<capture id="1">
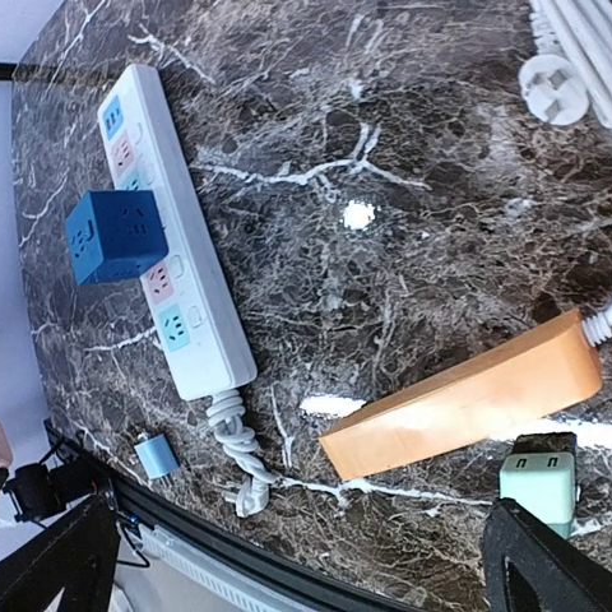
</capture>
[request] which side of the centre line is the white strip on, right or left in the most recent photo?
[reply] Left
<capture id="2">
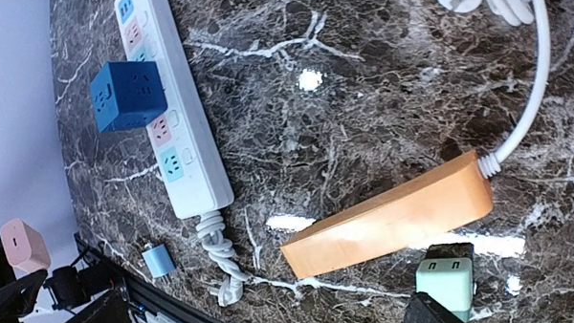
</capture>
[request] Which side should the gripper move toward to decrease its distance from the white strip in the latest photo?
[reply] Left
